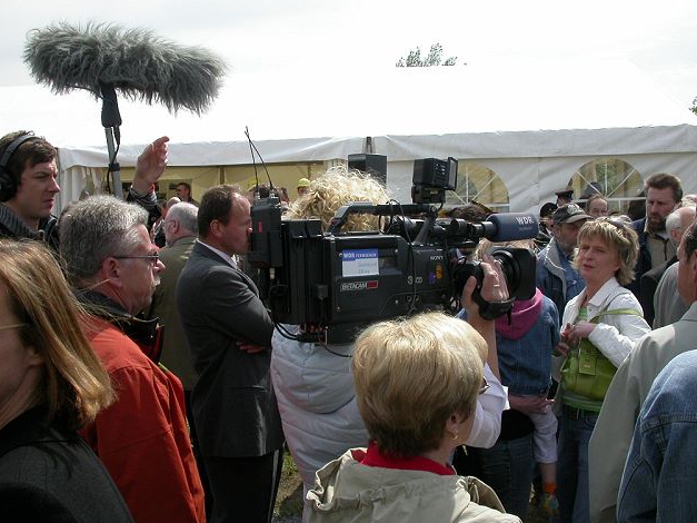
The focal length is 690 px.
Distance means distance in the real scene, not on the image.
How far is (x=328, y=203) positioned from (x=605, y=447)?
108 centimetres

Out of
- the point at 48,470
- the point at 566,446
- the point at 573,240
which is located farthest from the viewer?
the point at 573,240

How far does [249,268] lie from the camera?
4.82 meters

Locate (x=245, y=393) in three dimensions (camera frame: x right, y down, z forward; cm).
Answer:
(-39, 50, 264)

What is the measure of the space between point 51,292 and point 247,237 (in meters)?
1.64

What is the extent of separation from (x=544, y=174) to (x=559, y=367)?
5312 millimetres

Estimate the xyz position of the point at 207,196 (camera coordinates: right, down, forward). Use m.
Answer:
(-0.59, -0.27, 2.90)

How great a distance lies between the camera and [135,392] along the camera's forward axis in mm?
1649

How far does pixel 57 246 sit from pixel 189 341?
0.74 meters

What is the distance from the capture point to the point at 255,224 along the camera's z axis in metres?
1.89

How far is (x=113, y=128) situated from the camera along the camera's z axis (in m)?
3.50

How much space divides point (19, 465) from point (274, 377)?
129 cm

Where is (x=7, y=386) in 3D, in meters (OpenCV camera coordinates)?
(-0.59, 0.22, 1.21)

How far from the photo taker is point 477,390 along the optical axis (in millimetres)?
1425

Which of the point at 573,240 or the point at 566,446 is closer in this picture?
the point at 566,446

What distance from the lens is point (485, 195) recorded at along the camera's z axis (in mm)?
8508

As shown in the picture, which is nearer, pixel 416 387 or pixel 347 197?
pixel 416 387

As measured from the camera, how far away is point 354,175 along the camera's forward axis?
229cm

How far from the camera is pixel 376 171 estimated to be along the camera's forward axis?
8.09 ft

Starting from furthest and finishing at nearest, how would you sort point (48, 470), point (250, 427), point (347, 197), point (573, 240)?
1. point (573, 240)
2. point (250, 427)
3. point (347, 197)
4. point (48, 470)

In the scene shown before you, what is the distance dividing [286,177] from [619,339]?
27.0ft

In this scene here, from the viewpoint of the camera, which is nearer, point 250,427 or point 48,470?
point 48,470

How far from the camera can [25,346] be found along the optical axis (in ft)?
4.03
